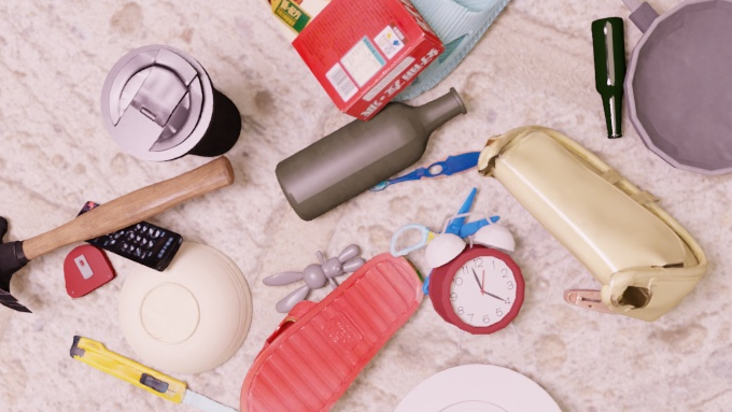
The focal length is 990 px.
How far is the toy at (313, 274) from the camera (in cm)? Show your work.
Edges: (276, 304), (364, 260)
Actual span across the view ≈ 10.8 cm
Span in the image = √((364 − 276)² + (304 − 260)²) = 98 px
Distance = focal length × actual span ÷ span in the image = 990 × 10.8 ÷ 98 = 109.1 cm
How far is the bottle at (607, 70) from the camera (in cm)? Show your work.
Edges: (607, 17), (615, 138)
Actual span across the view ≈ 12.6 cm
Span in the image = √((615 − 607)² + (138 − 17)²) = 121 px
Distance = focal length × actual span ÷ span in the image = 990 × 12.6 ÷ 121 = 103.1 cm
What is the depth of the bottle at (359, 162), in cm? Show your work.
Edges: (285, 197), (463, 101)
Actual span across the view ≈ 21.3 cm
Span in the image = √((463 − 285)² + (197 − 101)²) = 202 px
Distance = focal length × actual span ÷ span in the image = 990 × 21.3 ÷ 202 = 104.4 cm
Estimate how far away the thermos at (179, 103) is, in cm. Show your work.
Edges: (100, 111), (239, 111)
Actual span across the view ≈ 13.9 cm
Span in the image = 239 − 100 = 139 px
Distance = focal length × actual span ÷ span in the image = 990 × 13.9 ÷ 139 = 99.0 cm
